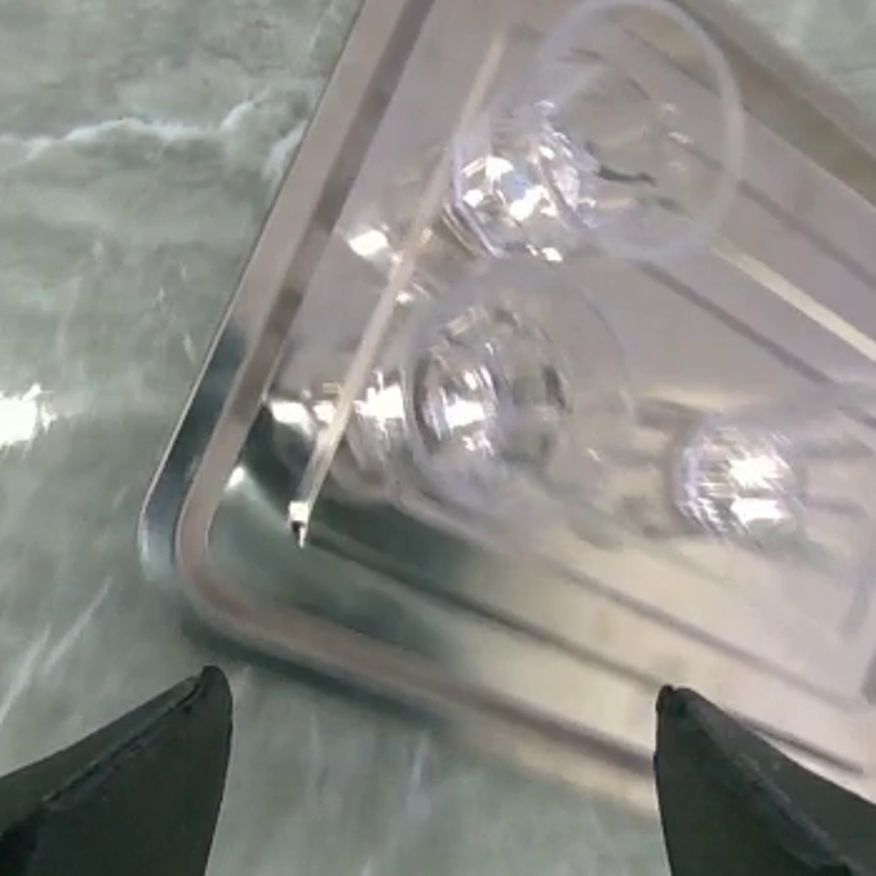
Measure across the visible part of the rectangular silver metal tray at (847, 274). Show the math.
True size ≈ 25.7 cm
Edges: (510, 755), (799, 65)
Size in pixels = √((799 - 510)² + (755 - 65)²) = 748 px
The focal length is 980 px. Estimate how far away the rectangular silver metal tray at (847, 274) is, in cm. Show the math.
Distance from the camera = focal length · true size / size in pixels = 980 · 25.7 / 748 = 33.7 cm
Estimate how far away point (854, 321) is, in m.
0.368
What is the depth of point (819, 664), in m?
0.382
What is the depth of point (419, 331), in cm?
30.5
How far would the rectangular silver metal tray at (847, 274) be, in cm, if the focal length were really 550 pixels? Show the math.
Distance from the camera = focal length · true size / size in pixels = 550 · 25.7 / 748 = 18.9 cm
